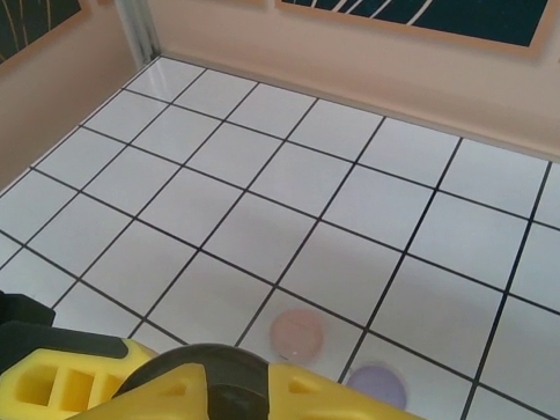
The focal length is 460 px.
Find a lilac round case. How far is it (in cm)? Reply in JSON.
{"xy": [376, 384], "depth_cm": 38.4}
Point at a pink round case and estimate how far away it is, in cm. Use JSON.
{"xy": [299, 334], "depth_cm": 42.1}
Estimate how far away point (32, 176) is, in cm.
64.2
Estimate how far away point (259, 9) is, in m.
0.66
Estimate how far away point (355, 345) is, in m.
0.43
